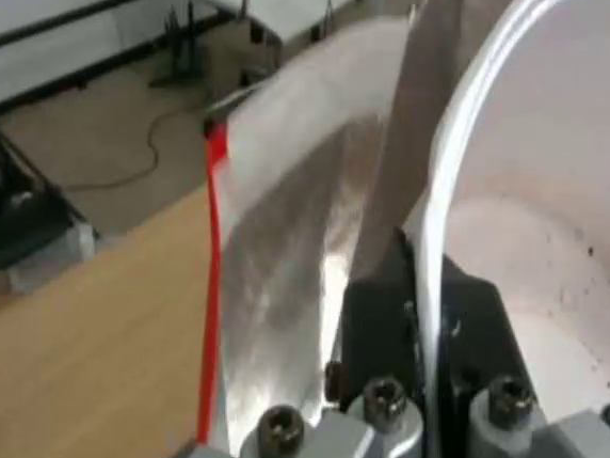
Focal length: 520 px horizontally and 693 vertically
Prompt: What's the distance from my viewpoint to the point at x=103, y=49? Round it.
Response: 287cm

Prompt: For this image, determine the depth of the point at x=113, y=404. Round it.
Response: 47cm

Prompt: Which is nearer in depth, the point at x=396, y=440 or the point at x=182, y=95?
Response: the point at x=396, y=440

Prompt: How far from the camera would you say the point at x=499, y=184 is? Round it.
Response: 21cm

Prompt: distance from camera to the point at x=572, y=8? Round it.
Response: 17cm

